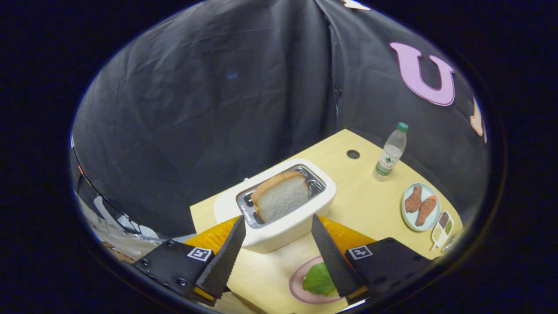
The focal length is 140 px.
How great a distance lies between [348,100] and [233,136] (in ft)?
1.897

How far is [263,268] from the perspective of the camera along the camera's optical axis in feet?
0.798

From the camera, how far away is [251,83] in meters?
0.478

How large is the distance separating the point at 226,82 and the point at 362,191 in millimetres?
652

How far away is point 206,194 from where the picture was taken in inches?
26.56

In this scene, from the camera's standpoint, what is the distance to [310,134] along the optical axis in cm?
75.6

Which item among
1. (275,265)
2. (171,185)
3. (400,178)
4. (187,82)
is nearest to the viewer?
(275,265)

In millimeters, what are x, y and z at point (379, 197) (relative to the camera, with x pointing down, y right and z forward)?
(126, 302, 362)

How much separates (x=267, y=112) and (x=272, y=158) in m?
0.285

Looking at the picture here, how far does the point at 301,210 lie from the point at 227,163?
0.533 m

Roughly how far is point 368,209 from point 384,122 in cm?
44.6

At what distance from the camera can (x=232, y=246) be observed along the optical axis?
8.9 centimetres

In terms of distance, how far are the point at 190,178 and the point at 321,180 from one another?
2.009ft

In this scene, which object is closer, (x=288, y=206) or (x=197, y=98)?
(x=288, y=206)

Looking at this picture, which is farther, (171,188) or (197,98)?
(171,188)

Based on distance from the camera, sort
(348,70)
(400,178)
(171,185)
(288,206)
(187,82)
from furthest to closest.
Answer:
(171,185) > (348,70) > (400,178) > (187,82) > (288,206)

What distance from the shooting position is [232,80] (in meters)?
0.436

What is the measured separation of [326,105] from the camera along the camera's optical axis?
663 mm

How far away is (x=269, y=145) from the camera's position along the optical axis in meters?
0.700

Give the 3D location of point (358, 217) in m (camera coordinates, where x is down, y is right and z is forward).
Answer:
(0.175, 0.208, 0.328)

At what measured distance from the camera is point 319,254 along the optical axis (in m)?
0.262

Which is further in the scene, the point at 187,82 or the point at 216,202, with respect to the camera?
the point at 187,82

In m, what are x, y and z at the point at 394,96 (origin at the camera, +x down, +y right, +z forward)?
(-0.303, 0.446, 0.375)
